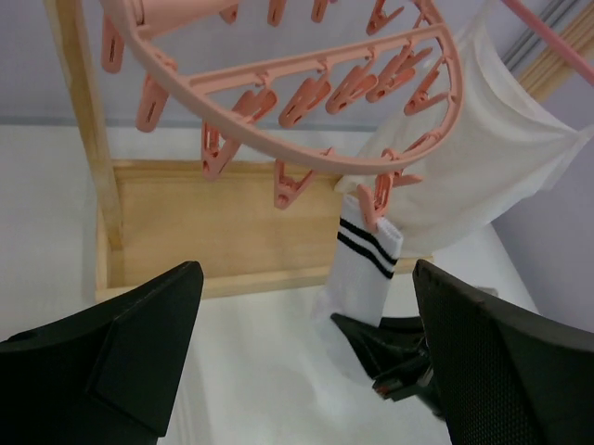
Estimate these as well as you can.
range to point (161,294) = 11.2cm
which farther point (153,424) or point (205,308) = Point (205,308)
Euclidean distance point (295,377) to point (153,424) = 48.4cm
straight-line distance point (219,396) to point (205,308) = 13.0cm
point (320,357) z-depth = 58.1cm
